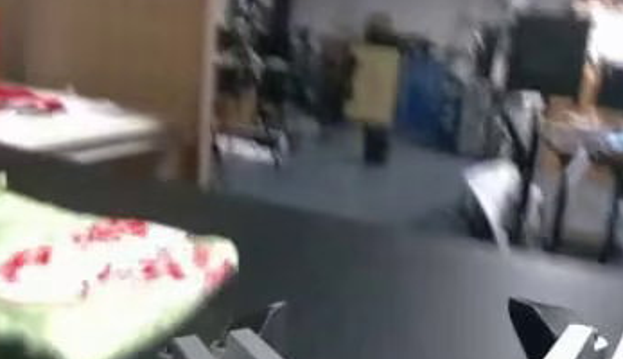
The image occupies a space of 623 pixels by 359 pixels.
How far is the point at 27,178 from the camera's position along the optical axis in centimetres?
71.1

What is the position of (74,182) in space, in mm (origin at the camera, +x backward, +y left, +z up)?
(-735, 280, -3)

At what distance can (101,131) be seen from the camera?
1079 mm

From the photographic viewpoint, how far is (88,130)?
3.519 feet

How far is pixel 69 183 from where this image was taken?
72.3cm

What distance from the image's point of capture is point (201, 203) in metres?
0.77

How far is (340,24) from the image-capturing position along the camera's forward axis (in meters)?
7.15

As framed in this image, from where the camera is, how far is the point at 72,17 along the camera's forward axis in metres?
1.75

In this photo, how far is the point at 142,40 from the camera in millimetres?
1716

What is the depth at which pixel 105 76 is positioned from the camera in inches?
68.92
